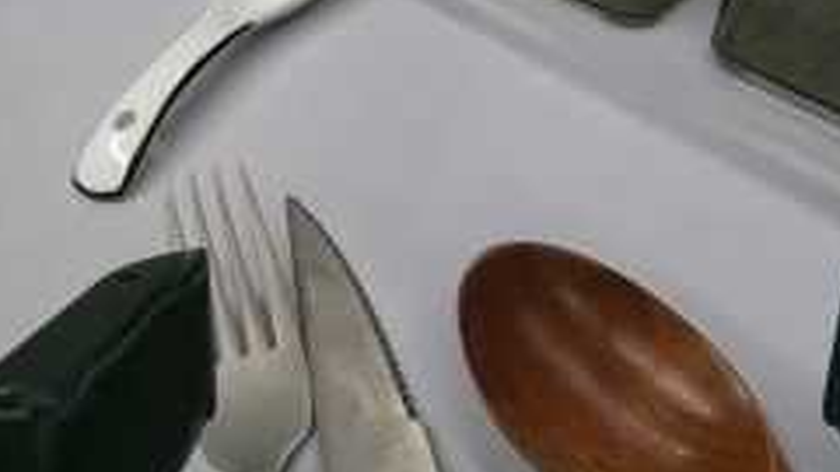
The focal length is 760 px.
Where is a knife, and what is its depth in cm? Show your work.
Location: (358, 403)
Opposite edges: (318, 430), (414, 413)
Apparent span = √((414 - 318)² + (430 - 413)²) = 97 px
True span ≈ 1.9 cm
Distance = focal length · true span / apparent span = 760 · 1.9 / 97 = 14.9 cm
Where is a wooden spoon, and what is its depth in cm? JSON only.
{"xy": [614, 389], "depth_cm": 13.7}
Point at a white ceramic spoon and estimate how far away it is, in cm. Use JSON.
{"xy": [229, 5], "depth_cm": 22.8}
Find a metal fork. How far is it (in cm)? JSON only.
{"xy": [253, 389], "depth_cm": 15.3}
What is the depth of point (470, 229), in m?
0.18
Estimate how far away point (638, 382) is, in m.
0.14
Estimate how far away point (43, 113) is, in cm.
21.9
